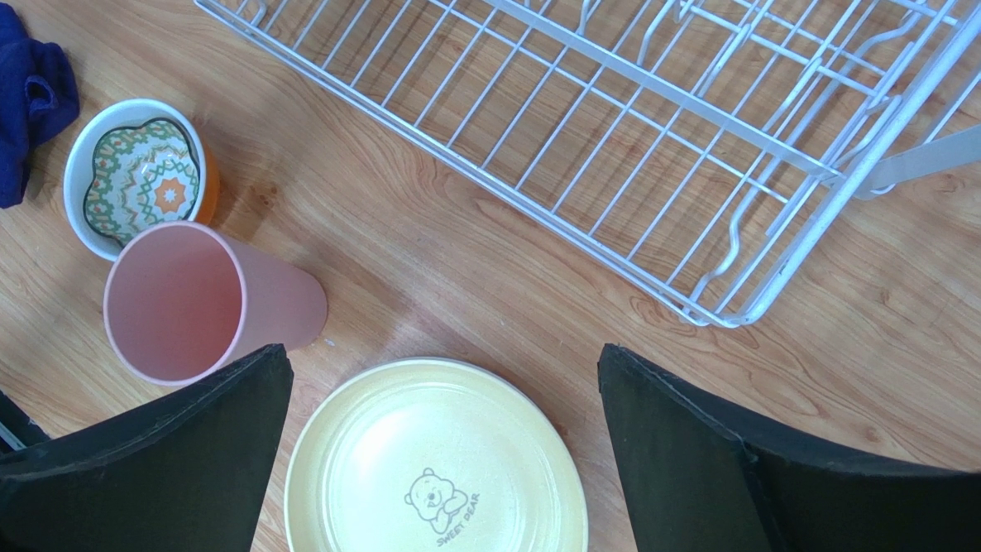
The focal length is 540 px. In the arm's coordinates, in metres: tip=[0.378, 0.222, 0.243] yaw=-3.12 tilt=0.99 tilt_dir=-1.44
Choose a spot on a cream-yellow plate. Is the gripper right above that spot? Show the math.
Cream-yellow plate: at (438, 483)
Spot straight below the gripper: (506, 353)
Error right in the image ≈ -0.047 m
Error up in the image ≈ -0.087 m
Image right, in the arm's axes = (cos(yaw), sin(yaw)) = (cos(-3.12), sin(-3.12)) = (-1.000, -0.022)
Image up, in the arm's axes = (-sin(yaw), cos(yaw)) = (0.022, -1.000)
Move = error right · image right + error up · image up = -0.047 · (-1.000, -0.022) + (-0.087) · (0.022, -1.000) = (0.045, 0.088) m
Goal = tip + move = (0.378, 0.222) + (0.045, 0.088) = (0.423, 0.310) m
Distance to move = √(0.045² + 0.088²) = 0.099 m
Lined up (within 0.02 m)? 0.099 ≥ 0.02, so no
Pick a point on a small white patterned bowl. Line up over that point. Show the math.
Small white patterned bowl: at (140, 174)
Spot straight below the gripper: (506, 353)
Error right in the image ≈ -0.280 m
Error up in the image ≈ 0.141 m
Image right, in the arm's axes = (cos(yaw), sin(yaw)) = (cos(-3.12), sin(-3.12)) = (-1.000, -0.022)
Image up, in the arm's axes = (-sin(yaw), cos(yaw)) = (0.022, -1.000)
Move = error right · image right + error up · image up = -0.280 · (-1.000, -0.022) + 0.141 · (0.022, -1.000) = (0.283, -0.135) m
Goal = tip + move = (0.378, 0.222) + (0.283, -0.135) = (0.661, 0.087) m
Distance to move = √(0.283² + (-0.135)²) = 0.314 m
Lined up to begin with (within 0.02 m)? 0.314 ≥ 0.02, so no
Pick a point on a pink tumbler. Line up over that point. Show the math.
Pink tumbler: at (178, 304)
Spot straight below the gripper: (506, 353)
Error right in the image ≈ -0.193 m
Error up in the image ≈ 0.031 m
Image right, in the arm's axes = (cos(yaw), sin(yaw)) = (cos(-3.12), sin(-3.12)) = (-1.000, -0.022)
Image up, in the arm's axes = (-sin(yaw), cos(yaw)) = (0.022, -1.000)
Move = error right · image right + error up · image up = -0.193 · (-1.000, -0.022) + 0.031 · (0.022, -1.000) = (0.194, -0.027) m
Goal = tip + move = (0.378, 0.222) + (0.194, -0.027) = (0.572, 0.195) m
Distance to move = √(0.194² + (-0.027)²) = 0.196 m
Lined up to begin with (within 0.02 m)? 0.196 ≥ 0.02, so no
